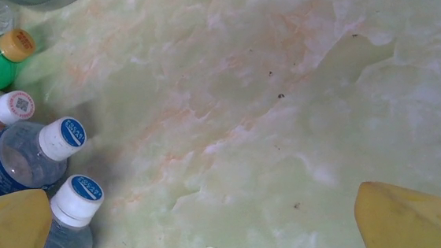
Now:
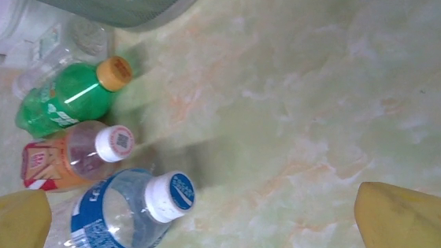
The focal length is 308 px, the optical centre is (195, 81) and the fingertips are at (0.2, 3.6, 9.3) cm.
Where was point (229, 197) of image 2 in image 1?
[116, 145]
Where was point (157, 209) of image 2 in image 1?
[49, 146]
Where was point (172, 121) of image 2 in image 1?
[71, 88]
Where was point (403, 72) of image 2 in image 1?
[240, 38]
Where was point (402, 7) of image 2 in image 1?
out of view
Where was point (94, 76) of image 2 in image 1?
out of view
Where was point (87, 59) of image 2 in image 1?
out of view
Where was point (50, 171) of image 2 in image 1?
out of view
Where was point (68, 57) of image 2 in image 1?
out of view
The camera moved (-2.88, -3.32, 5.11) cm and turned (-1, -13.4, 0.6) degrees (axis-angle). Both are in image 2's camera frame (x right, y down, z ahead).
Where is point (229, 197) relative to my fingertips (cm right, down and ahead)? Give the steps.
Same point in image 1: (116, 145)
Lens distortion: small
Corrected for the turn = (116, 145) rotated by (1, 13.4, -0.6) degrees = (190, 138)
Shift in y = 138 - 197 = -59 px
Pixels from centre = 138 - 81 = 57 px
Depth = (focal length × move down - pixels from centre × move ahead) / shift = (308 × (-3.32) - 57 × 5.11) / (-59) = (-1022.56 - 291.27) / (-59) = -1313.83 / (-59) = 22.3 cm
Right of the camera = (x - centre x) × depth / focal length = (229 - 195) × 22.3 / 308 = 2.5 cm
Down from the camera = (y - centre y) × depth / focal length = (197 - 81) × 22.3 / 308 = 8.4 cm
Offset = (right, down, depth) - fingertips = (2.5, 8.4, 22.3) - (0.2, 3.6, 9.3) = (2.3, 4.8, 13.0) cm
Between the fingers? no
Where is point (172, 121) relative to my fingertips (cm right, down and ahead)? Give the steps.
Same point in image 1: (71, 88)
Lens distortion: small
Corrected for the turn = (71, 88) rotated by (1, 13.4, -0.6) degrees = (149, 83)
Shift in y = 83 - 121 = -38 px
Pixels from centre = 83 - 81 = 2 px
Depth = (focal length × move down - pixels from centre × move ahead) / shift = (308 × (-3.32) - 2 × 5.11) / (-38) = (-1022.56 - 10.22) / (-38) = -1032.78 / (-38) = 27.2 cm
Right of the camera = (x - centre x) × depth / focal length = (172 - 195) × 27.2 / 308 = -2.0 cm
Down from the camera = (y - centre y) × depth / focal length = (121 - 81) × 27.2 / 308 = 3.5 cm
Offset = (right, down, depth) - fingertips = (-2.0, 3.5, 27.2) - (0.2, 3.6, 9.3) = (-2.2, -0.1, 17.9) cm
Between the fingers? no
